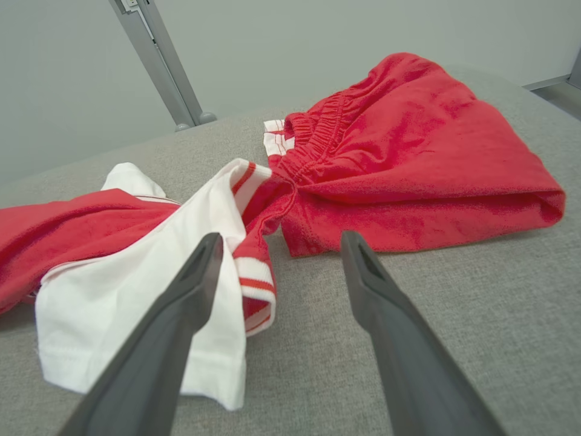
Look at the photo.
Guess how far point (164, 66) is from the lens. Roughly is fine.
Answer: 57 cm.
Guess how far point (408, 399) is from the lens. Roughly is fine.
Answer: 6 cm.
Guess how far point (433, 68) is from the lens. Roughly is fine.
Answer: 25 cm.
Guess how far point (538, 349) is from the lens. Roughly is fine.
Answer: 14 cm.
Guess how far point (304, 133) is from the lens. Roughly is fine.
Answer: 23 cm.
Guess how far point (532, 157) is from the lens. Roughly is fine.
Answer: 17 cm.
